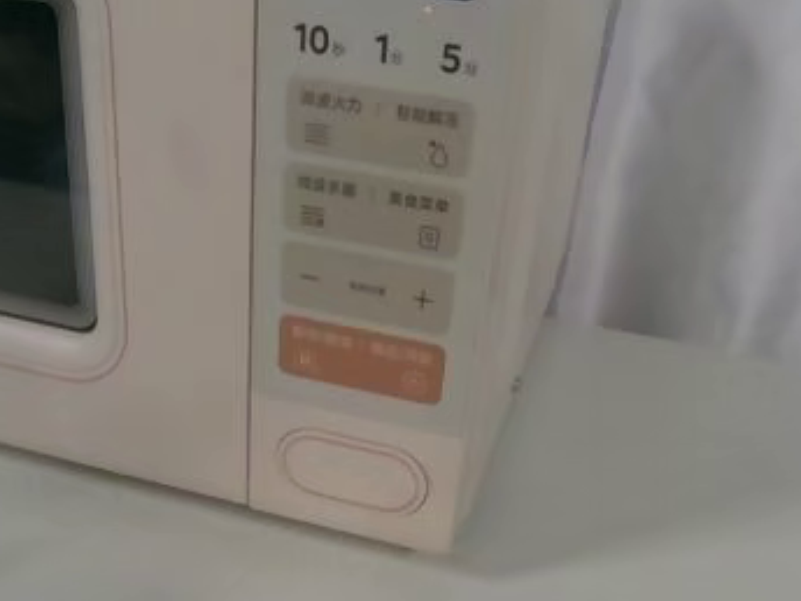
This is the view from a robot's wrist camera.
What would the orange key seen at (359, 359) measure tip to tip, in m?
about 0.059 m
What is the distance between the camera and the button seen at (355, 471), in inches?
about 13.3 in
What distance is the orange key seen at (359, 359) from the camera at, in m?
about 0.315 m
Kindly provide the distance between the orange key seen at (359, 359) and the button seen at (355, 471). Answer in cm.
about 4.7 cm
